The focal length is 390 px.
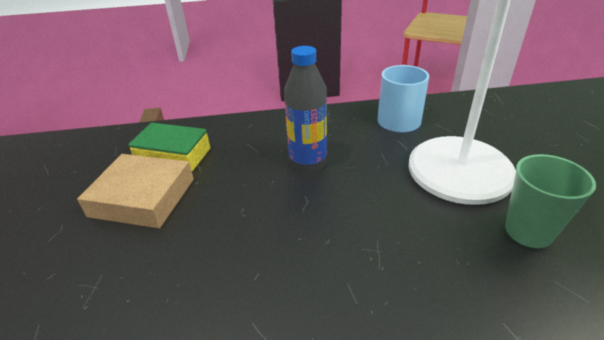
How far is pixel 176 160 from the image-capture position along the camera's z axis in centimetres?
53.4

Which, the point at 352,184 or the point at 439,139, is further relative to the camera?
the point at 439,139

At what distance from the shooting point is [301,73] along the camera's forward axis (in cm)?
47.6

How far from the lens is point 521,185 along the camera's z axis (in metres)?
0.402

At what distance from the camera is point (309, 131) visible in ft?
1.684

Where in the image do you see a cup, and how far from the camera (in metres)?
(541, 208), 0.393 metres

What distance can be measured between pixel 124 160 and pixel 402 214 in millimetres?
381

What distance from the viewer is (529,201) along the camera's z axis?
399 mm

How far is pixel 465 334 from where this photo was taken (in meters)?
0.359

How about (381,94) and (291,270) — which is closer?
(291,270)

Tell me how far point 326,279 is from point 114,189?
289 millimetres

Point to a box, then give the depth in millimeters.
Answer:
(137, 190), 488 millimeters

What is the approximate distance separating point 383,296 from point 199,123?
433mm

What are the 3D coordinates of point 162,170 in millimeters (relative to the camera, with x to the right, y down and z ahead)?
(-185, 0, 519)

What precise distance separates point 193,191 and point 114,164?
116 millimetres

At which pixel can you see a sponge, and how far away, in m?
(172,143), 0.563 m

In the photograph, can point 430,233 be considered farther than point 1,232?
No

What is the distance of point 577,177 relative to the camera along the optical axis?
0.412 meters

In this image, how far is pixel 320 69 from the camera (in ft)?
8.089

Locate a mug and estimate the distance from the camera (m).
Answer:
(402,98), 0.591 m

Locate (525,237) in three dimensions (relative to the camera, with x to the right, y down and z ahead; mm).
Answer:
(246, 74, 429)
